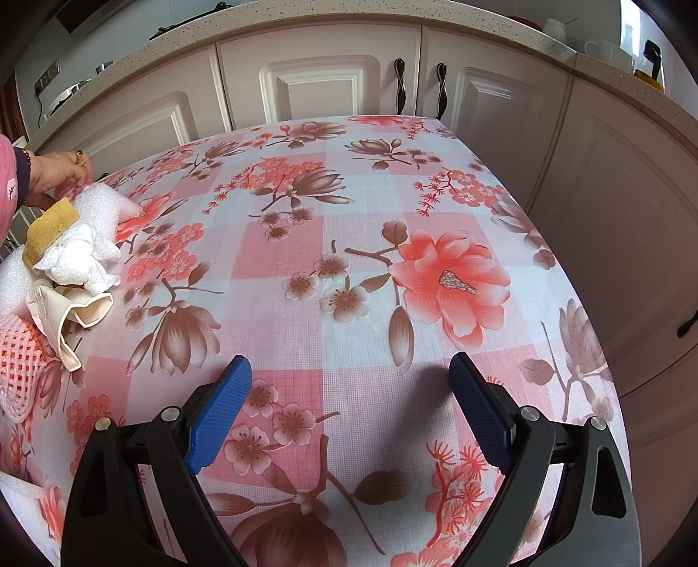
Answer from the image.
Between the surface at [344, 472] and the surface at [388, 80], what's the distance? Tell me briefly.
Around 44.1 cm, point to point.
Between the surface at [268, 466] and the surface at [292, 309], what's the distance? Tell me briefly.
Around 8.0 cm, point to point.
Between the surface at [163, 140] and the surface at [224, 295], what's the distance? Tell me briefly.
Around 40.8 cm, point to point.
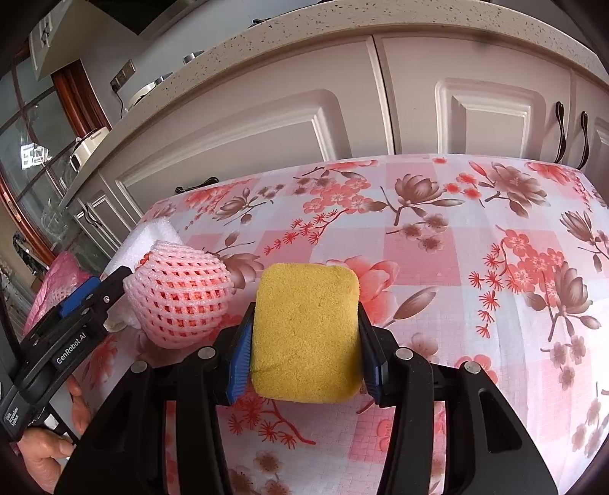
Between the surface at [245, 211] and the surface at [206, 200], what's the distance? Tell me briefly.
Around 10.5 cm, point to point.
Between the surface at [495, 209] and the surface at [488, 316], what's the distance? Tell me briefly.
Around 10.9 cm, point to point.
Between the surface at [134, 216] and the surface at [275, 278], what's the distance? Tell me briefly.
Around 70.9 cm, point to point.
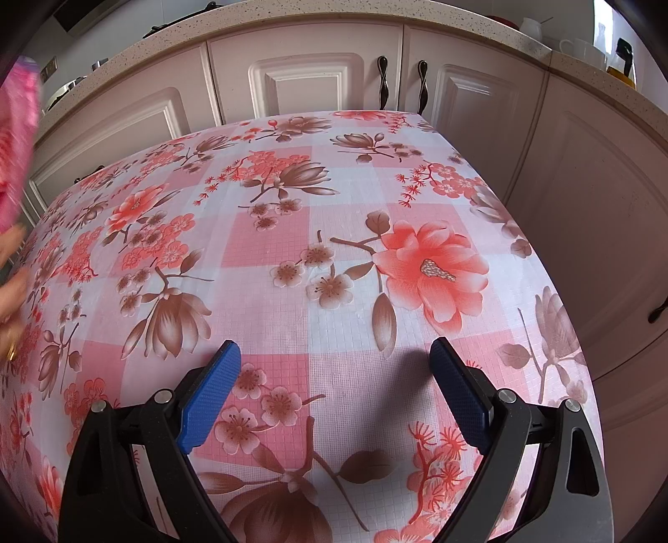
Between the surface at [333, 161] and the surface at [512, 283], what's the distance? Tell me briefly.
Around 18.6 cm, point to point.
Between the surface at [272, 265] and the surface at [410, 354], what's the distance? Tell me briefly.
Around 9.3 cm, point to point.
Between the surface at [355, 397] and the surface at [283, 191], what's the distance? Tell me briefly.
Around 16.2 cm, point to point.
